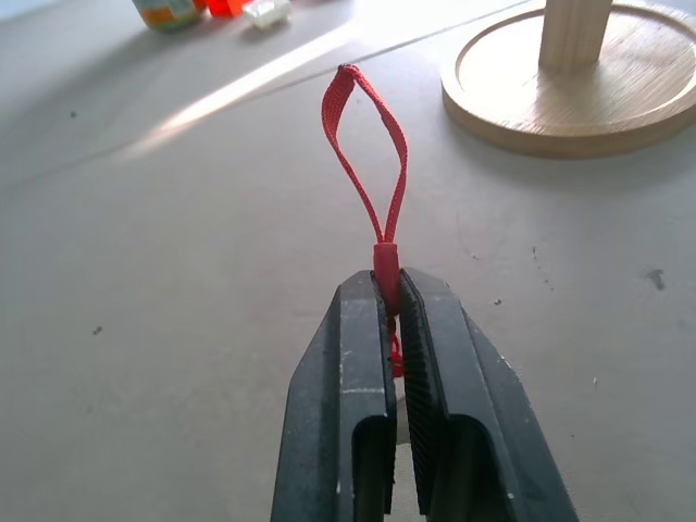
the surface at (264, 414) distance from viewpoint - 0.143 m
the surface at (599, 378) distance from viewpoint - 0.126 m
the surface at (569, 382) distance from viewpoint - 0.127 m
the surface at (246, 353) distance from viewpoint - 0.160 m
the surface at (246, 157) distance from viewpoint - 0.243 m
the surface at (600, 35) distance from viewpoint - 0.205 m
